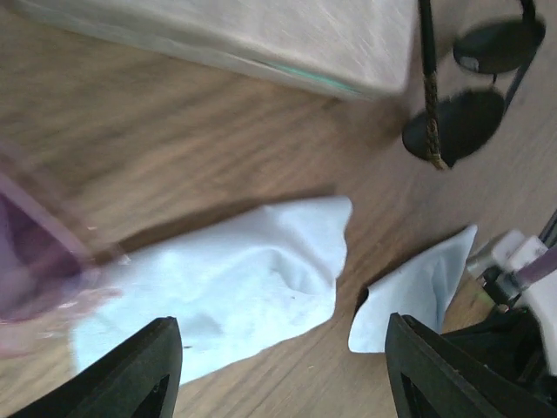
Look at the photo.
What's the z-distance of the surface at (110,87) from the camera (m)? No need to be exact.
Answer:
0.12
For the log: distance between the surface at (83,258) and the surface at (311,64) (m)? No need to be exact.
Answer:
0.11
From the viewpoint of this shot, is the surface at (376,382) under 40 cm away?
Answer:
yes
